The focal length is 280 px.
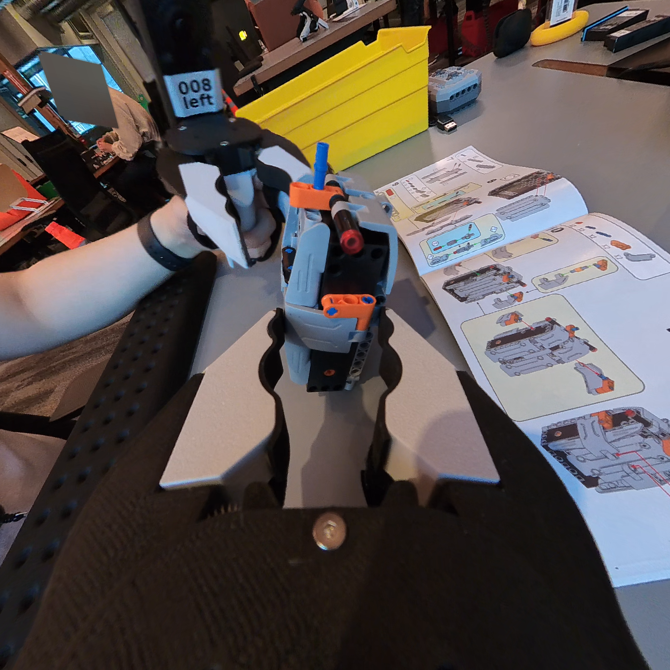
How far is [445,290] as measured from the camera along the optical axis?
19.8 cm

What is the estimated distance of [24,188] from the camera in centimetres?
218.1

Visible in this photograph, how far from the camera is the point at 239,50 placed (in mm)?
2430

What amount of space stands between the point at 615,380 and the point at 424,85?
409 millimetres

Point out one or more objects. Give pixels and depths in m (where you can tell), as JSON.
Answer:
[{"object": "small black plug", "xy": [446, 126], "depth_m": 0.372}, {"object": "grey desk", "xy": [543, 119], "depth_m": 0.305}, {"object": "open instruction booklet", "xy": [543, 326], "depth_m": 0.161}, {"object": "yellow plastic bin", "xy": [344, 98], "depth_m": 0.353}, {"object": "yellow ring", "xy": [558, 27]}]

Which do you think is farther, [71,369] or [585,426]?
[71,369]

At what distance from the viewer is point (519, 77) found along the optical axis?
395 millimetres

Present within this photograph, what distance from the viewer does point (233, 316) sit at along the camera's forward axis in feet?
0.957

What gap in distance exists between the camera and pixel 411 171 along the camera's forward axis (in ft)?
1.124

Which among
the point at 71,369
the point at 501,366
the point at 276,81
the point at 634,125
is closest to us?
the point at 501,366

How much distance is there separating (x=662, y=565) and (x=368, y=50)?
0.672 m

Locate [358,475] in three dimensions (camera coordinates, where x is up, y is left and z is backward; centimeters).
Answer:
(-7.7, -1.3, -15.3)

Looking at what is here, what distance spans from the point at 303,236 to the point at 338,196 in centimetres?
2.3

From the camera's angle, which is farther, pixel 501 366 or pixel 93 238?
pixel 93 238

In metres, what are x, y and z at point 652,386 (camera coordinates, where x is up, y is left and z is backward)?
(-0.023, -0.144, -0.128)

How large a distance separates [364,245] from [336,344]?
0.052 metres

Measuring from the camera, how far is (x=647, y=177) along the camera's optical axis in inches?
8.07

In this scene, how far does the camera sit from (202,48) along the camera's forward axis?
7.49 inches
